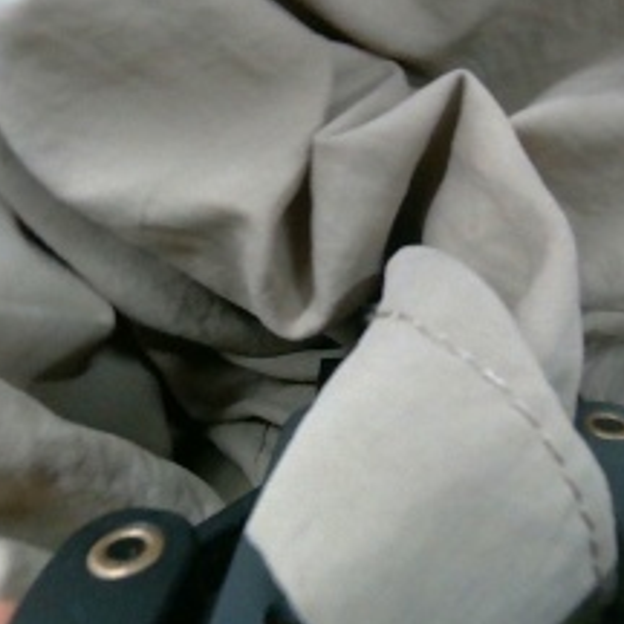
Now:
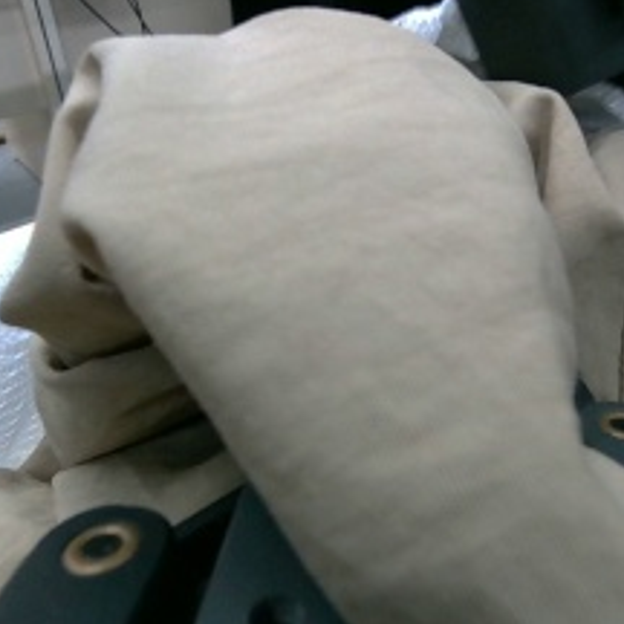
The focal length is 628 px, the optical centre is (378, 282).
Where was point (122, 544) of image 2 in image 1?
on the gripper
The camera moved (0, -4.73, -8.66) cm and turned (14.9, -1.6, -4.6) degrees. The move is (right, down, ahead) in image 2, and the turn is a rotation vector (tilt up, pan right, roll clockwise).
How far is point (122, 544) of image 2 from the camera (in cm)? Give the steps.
Match in image 1: it moves with the camera, so can't triangulate
Depth ≈ 6.5 cm
